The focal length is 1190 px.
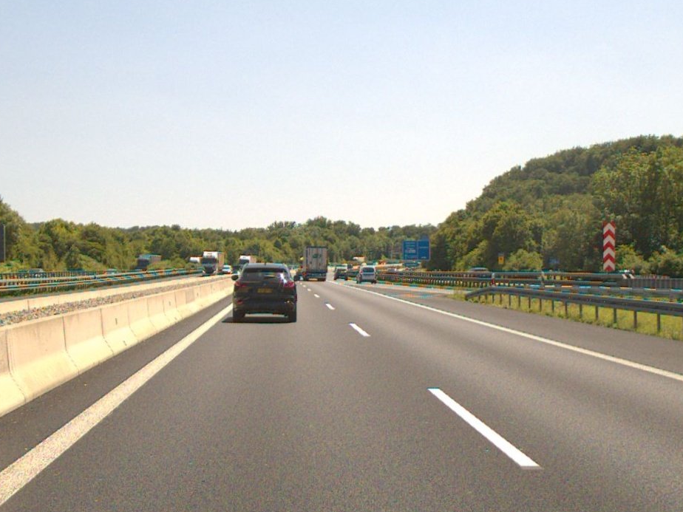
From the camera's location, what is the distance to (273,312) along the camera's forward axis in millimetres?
31803

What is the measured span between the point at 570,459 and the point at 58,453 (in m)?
4.16

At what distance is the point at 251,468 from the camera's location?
29.3 ft

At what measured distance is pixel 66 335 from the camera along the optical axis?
16.5m

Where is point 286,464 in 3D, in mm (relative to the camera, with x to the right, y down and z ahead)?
(-437, 1567, 9393)

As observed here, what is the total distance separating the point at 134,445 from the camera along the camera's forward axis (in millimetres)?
10061

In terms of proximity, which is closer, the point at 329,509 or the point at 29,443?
the point at 329,509

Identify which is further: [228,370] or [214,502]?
[228,370]

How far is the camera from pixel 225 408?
12791 mm

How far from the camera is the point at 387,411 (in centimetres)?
1260

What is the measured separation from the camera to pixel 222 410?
12.7 m

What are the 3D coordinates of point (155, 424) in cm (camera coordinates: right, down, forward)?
(-177, 153, 1130)

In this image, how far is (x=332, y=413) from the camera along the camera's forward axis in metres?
12.5

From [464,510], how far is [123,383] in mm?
8560

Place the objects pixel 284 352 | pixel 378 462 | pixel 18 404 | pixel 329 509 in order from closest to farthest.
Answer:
pixel 329 509
pixel 378 462
pixel 18 404
pixel 284 352

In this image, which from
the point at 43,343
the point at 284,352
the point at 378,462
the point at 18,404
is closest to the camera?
the point at 378,462

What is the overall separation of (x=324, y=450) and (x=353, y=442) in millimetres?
385

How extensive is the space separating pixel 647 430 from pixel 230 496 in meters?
5.11

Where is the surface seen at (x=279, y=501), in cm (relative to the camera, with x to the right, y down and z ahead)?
(-41, 154, 782)

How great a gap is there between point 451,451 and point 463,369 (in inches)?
323

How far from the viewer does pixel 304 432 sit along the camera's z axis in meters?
11.0

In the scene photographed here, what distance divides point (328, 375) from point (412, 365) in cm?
242
